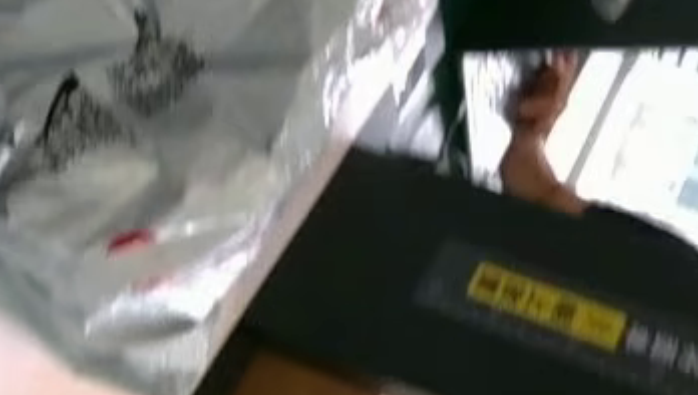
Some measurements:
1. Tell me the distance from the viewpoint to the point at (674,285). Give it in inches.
19.5 inches.
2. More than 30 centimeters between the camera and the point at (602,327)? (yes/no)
Yes.
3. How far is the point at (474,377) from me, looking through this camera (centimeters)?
48.8 centimeters.
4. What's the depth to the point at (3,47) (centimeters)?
29.3 centimeters.
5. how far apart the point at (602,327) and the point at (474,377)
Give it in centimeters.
7.8 centimeters.
